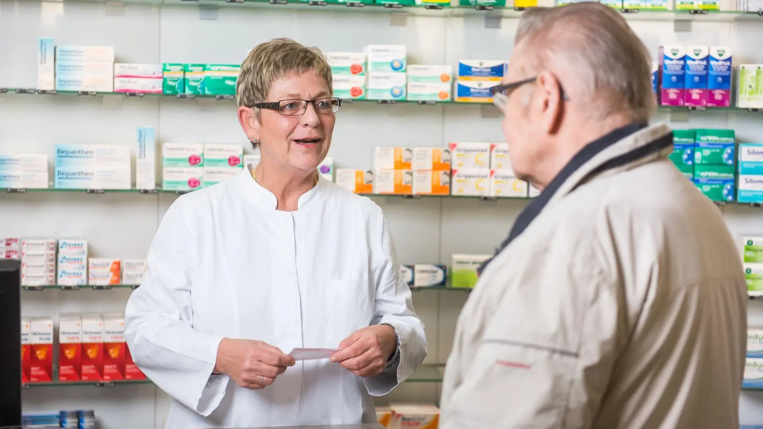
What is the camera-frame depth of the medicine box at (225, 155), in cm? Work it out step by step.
Edge pixels: (203, 154), (243, 156)
Actual size across the view ≈ 18.4 cm
Size in the image = sqrt((243 - 203)^2 + (156 - 154)^2) = 40 px
Focal length ≈ 710 px
Distance from the camera = focal length * actual size / size in the image = 710 * 18.4 / 40 = 326.6 cm
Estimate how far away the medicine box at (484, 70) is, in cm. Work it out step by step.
Edge pixels: (457, 69), (504, 69)
Actual size across the view ≈ 22.7 cm
Size in the image = 504 - 457 = 47 px
Distance from the camera = focal length * actual size / size in the image = 710 * 22.7 / 47 = 342.9 cm
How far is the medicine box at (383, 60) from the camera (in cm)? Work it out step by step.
Edge pixels: (366, 58), (406, 58)
Actual size across the view ≈ 18.8 cm
Size in the image = 406 - 366 = 40 px
Distance from the camera = focal length * actual size / size in the image = 710 * 18.8 / 40 = 333.7 cm
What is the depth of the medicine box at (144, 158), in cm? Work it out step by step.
Edge pixels: (146, 127), (145, 190)
Actual size across the view ≈ 29.1 cm
Size in the image = sqrt((146 - 145)^2 + (190 - 127)^2) = 63 px
Distance from the camera = focal length * actual size / size in the image = 710 * 29.1 / 63 = 328.0 cm
